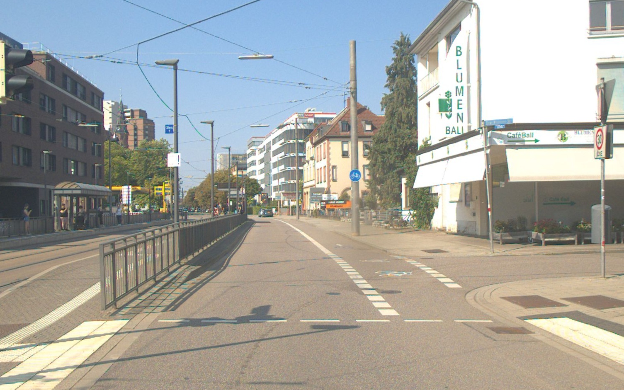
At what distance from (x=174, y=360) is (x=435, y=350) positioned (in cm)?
275

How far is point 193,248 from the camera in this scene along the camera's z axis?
17.7m

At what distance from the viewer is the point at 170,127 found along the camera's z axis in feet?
52.8

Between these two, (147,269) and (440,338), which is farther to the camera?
(147,269)

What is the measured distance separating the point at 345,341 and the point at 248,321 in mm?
1787

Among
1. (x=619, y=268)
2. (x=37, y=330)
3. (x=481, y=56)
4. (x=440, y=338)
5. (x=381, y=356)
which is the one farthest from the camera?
(x=481, y=56)

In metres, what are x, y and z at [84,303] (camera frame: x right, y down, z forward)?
(-3.56, 1.62, 10.36)

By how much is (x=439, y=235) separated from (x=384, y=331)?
71.9ft

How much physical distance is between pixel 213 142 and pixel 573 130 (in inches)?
534

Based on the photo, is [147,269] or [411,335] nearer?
[411,335]

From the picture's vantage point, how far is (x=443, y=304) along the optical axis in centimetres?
1064

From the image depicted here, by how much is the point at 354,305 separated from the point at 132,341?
405 centimetres

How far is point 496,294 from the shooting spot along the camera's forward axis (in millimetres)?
11379

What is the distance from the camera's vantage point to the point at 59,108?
73609 millimetres

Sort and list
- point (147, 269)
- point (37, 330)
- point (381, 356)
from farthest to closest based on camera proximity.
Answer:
point (147, 269) → point (37, 330) → point (381, 356)

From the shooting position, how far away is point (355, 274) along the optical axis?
14.6 m

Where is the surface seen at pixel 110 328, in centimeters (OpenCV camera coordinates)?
(-252, 159, 827)

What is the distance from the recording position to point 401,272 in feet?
48.6

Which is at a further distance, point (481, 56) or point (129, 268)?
point (481, 56)

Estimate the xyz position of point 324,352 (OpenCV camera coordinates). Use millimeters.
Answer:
(133, 1577, 7041)

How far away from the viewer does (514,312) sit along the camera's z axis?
9718 millimetres

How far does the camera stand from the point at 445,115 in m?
29.2

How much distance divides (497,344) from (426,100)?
30.9 meters
